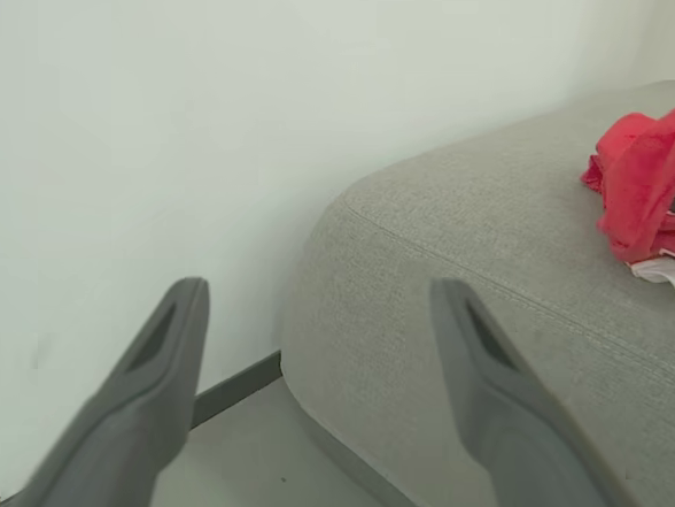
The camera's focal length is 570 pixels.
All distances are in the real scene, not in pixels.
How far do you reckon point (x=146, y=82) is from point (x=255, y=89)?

~0.11 m

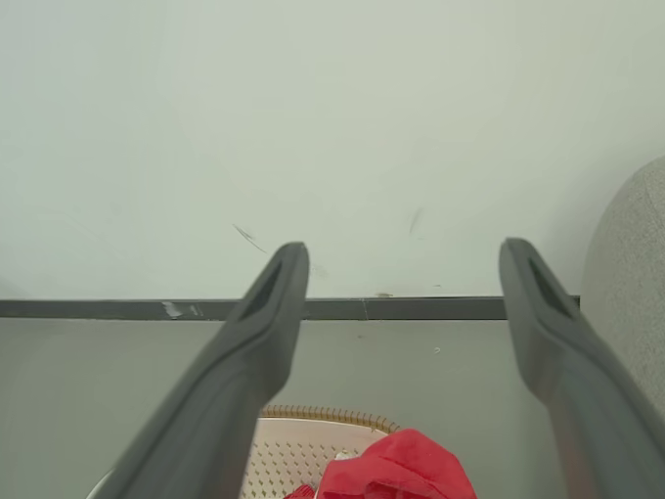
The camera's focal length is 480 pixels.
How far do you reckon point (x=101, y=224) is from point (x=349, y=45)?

~0.50 m

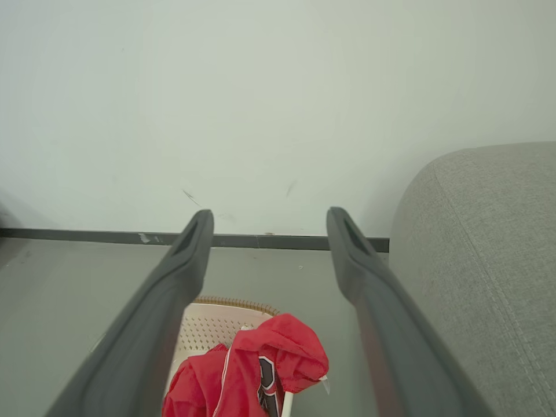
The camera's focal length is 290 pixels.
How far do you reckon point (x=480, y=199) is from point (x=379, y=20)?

~0.29 m

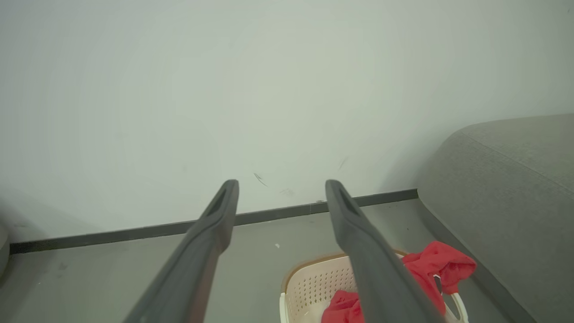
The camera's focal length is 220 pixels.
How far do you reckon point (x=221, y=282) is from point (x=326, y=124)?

~0.49 m

